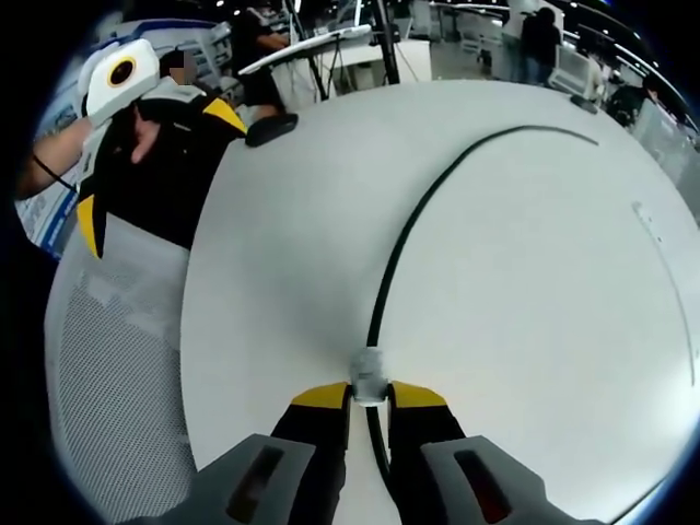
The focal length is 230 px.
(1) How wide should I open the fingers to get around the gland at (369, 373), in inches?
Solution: I'd put it at 0.6 in.
